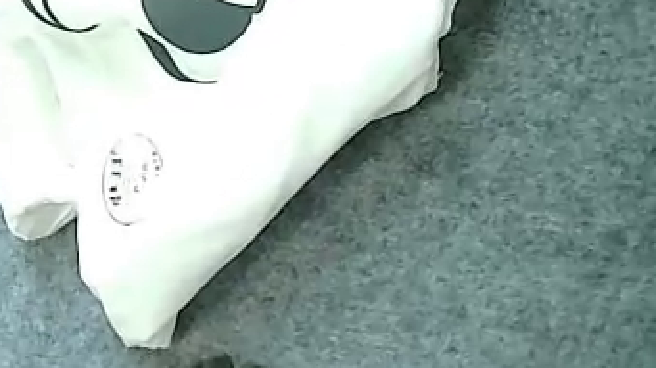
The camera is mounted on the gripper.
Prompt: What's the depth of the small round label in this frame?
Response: approximately 244 millimetres

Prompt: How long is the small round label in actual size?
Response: approximately 25 millimetres

